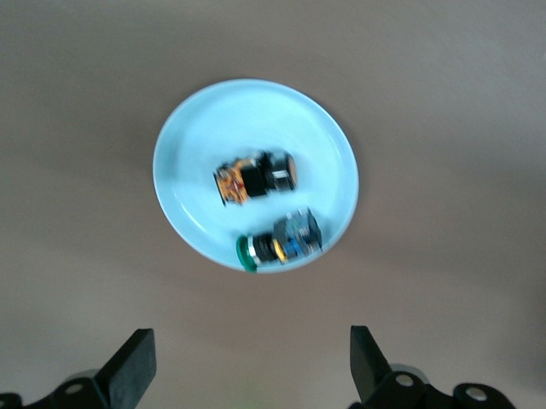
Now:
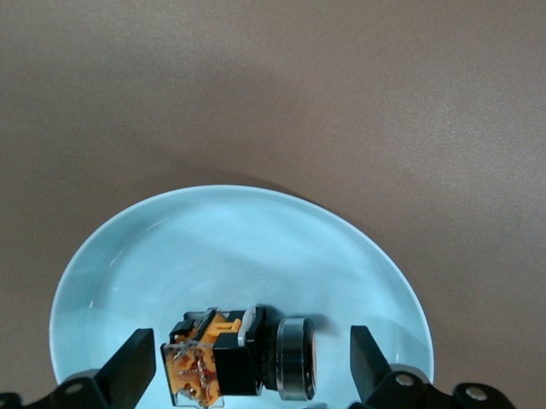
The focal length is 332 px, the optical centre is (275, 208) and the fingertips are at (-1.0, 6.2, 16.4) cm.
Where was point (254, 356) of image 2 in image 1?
[262, 173]
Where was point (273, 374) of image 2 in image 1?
[272, 181]
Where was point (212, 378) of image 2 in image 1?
[241, 187]
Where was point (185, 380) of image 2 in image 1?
[228, 190]
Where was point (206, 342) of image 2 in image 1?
[236, 169]
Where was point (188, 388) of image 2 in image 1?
[230, 195]
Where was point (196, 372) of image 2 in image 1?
[233, 185]
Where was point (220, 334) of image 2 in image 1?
[242, 165]
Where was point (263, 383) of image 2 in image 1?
[268, 187]
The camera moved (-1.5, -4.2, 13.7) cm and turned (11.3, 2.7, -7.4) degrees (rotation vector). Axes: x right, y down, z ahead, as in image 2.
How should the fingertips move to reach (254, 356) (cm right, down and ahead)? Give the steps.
In image 1: (262, 173)
Lens distortion: small
Without the rotation = (262, 173) rotated by (-11.3, -2.7, 7.4) degrees = (247, 236)
Shift in y = 236 − 356 = -120 px
Pixels from centre = 236 − 208 = 28 px
Depth = (focal length × move down − pixels from centre × move ahead) ÷ shift = (332 × (-4.2) − 28 × 13.7) ÷ (-120) = (-1394.4 − 383.6) ÷ (-120) = -1778 ÷ (-120) = 14.8 cm
Right of the camera = (x − centre x) × depth ÷ focal length = (254 − 275) × 14.8 ÷ 332 = -0.9 cm
Down from the camera = (y − centre y) × depth ÷ focal length = (356 − 208) × 14.8 ÷ 332 = 6.6 cm
From the fingertips = (right, down, depth) − fingertips = (-0.9, 6.6, 14.8) − (-1.0, 6.2, 16.4) = (0.1, 0.4, -1.6) cm
Between the fingers? yes
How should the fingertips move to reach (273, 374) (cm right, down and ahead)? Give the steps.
In image 1: (272, 181)
Lens distortion: small
Without the rotation = (272, 181) rotated by (-11.3, -2.7, 7.4) degrees = (256, 245)
Shift in y = 245 − 374 = -129 px
Pixels from centre = 245 − 208 = 37 px
Depth = (focal length × move down − pixels from centre × move ahead) ÷ shift = (332 × (-4.2) − 37 × 13.7) ÷ (-129) = (-1394.4 − 506.9) ÷ (-129) = -1901.3 ÷ (-129) = 14.7 cm
Right of the camera = (x − centre x) × depth ÷ focal length = (273 − 275) × 14.7 ÷ 332 = -0.1 cm
Down from the camera = (y − centre y) × depth ÷ focal length = (374 − 208) × 14.7 ÷ 332 = 7.3 cm
From the fingertips = (right, down, depth) − fingertips = (-0.1, 7.3, 14.7) − (-1.0, 6.2, 16.4) = (0.9, 1.1, -1.7) cm
Between the fingers? maybe
